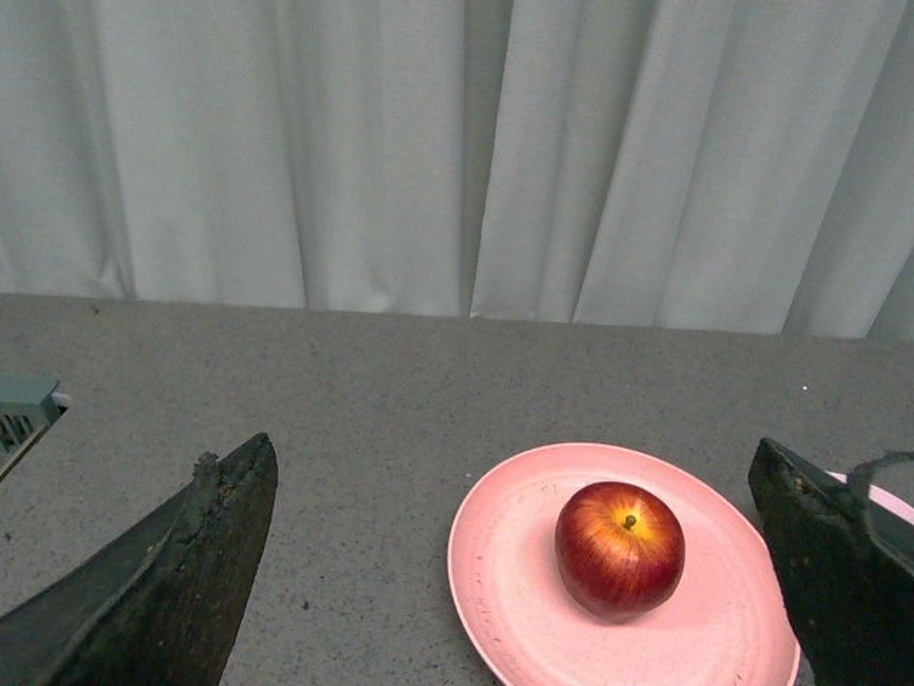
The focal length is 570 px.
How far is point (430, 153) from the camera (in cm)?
58.3
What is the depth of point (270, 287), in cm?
67.7
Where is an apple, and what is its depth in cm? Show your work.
Pixel: (620, 542)
Opposite edges: (619, 482), (619, 619)
Apparent size = 619 - 482 = 137 px
Physical size: about 8.2 cm
Distance from the camera = focal length * physical size / apparent size = 570 * 8.2 / 137 = 34.1 cm
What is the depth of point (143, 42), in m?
0.533
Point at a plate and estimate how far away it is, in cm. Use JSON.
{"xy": [721, 632], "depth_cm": 36.7}
